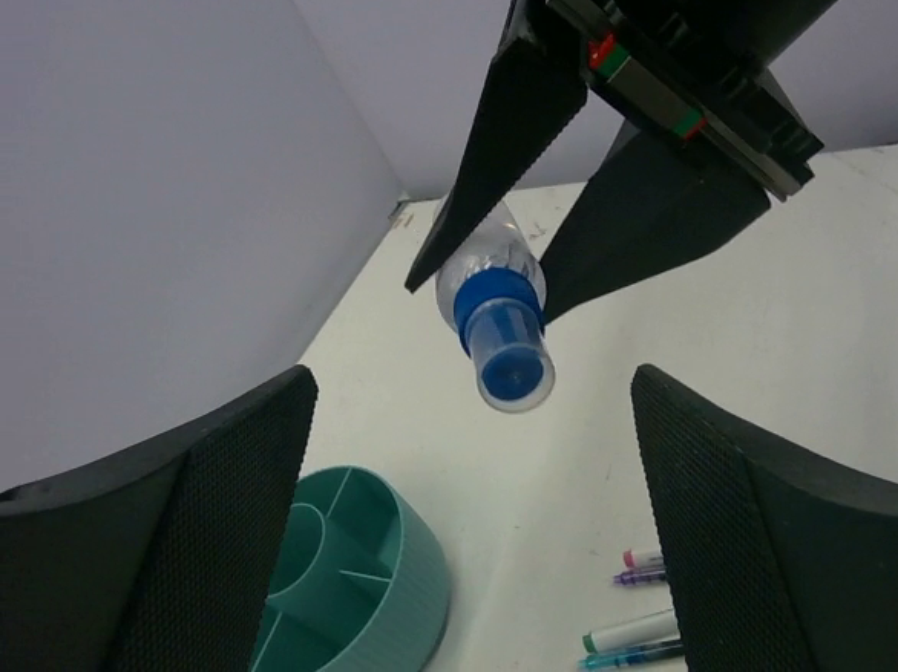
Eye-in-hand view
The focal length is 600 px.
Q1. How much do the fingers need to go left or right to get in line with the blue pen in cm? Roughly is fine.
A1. 11 right

